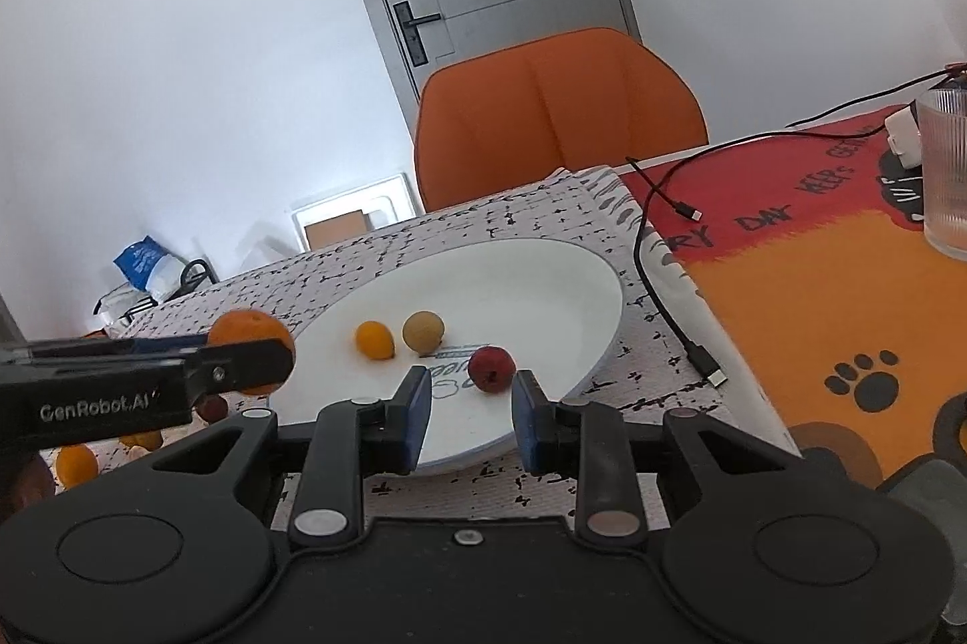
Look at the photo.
Report the point-to-point distance between the red fruit located at (493,369) and the peeled mandarin located at (77,465). (in m) I get 0.32 m.
